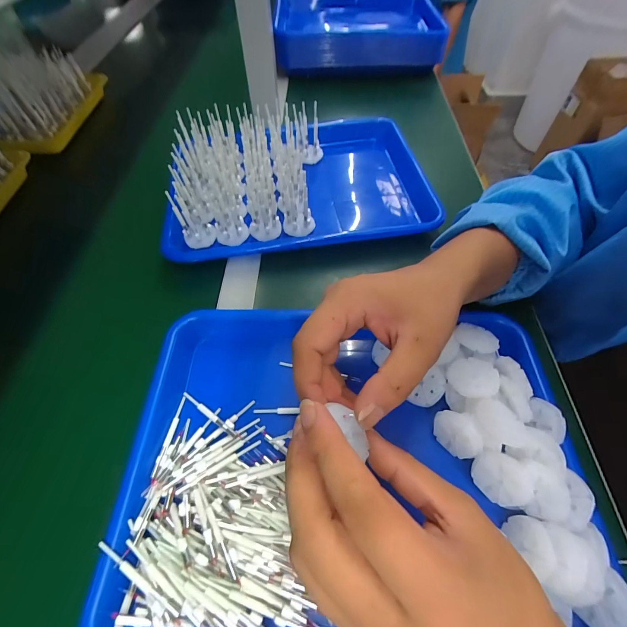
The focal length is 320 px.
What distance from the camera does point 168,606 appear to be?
0.198m

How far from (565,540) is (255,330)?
0.886 feet

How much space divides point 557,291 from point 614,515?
0.184m

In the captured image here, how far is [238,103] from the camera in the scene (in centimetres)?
177.7

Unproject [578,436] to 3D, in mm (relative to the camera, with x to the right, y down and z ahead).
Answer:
(227, 105, 277)

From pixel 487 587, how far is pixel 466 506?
4.0 cm

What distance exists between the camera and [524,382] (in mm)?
252

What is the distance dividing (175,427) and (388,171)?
42.6cm

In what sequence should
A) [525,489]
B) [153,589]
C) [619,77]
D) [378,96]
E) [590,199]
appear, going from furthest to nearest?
[619,77] → [378,96] → [590,199] → [525,489] → [153,589]

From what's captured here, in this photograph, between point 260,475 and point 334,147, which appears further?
point 334,147

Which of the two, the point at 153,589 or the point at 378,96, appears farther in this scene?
the point at 378,96

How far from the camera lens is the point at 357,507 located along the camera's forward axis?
127 millimetres

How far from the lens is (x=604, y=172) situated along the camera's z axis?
0.273 meters

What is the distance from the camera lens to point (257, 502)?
23.7 cm

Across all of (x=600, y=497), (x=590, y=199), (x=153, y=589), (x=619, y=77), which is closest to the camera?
(x=153, y=589)

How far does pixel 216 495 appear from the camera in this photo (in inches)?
9.35

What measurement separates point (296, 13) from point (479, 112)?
710 mm

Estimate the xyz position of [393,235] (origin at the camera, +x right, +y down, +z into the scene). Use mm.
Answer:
(95, -92, 383)

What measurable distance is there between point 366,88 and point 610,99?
3.764 ft

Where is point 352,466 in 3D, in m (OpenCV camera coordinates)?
(0.016, 0.064, 0.136)

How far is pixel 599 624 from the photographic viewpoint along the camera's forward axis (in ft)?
0.635

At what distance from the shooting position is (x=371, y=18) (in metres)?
0.706

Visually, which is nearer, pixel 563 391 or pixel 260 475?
pixel 260 475
